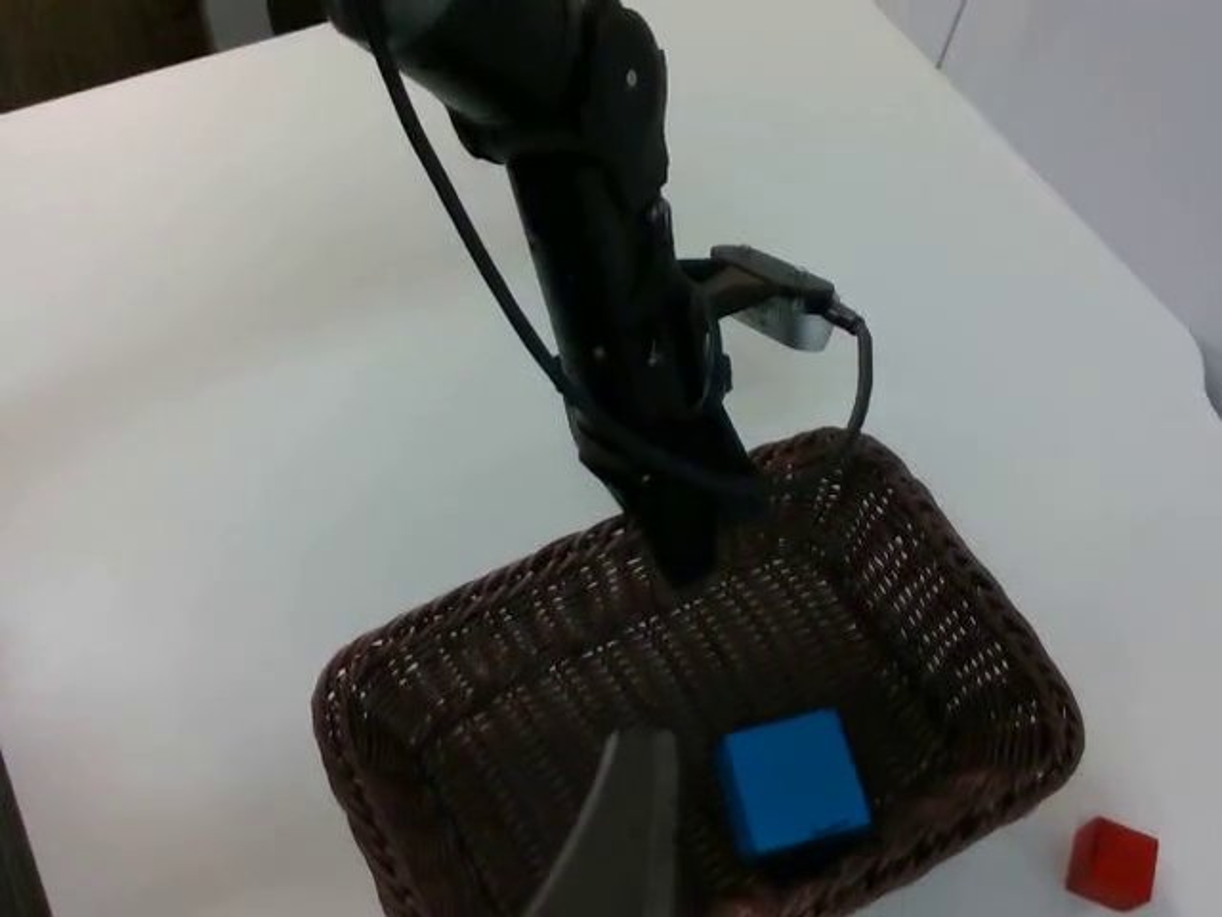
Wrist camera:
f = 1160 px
In reality, the large blue block @ x=795, y=784 is 6 centimetres wide.
Along the camera's viewing axis, the red block @ x=1110, y=860 is 52 centimetres out.
The large blue block @ x=795, y=784 appears at a camera distance of 49 centimetres.
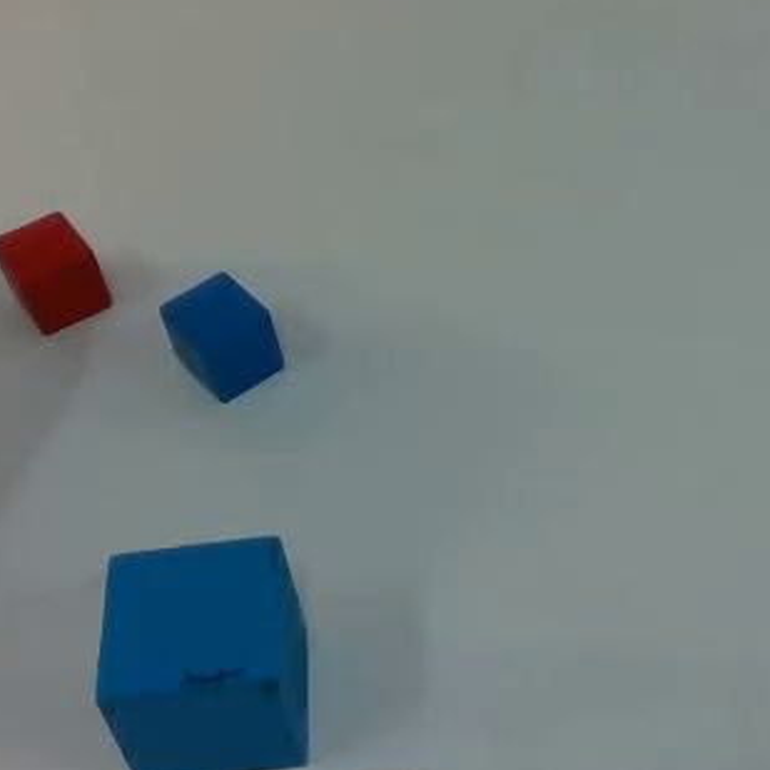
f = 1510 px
In reality, the small blue block @ x=223, y=332 is 4 centimetres wide.
Along the camera's viewing axis, the large blue block @ x=203, y=659 is 41 centimetres out.
The small blue block @ x=223, y=332 appears at a camera distance of 52 centimetres.
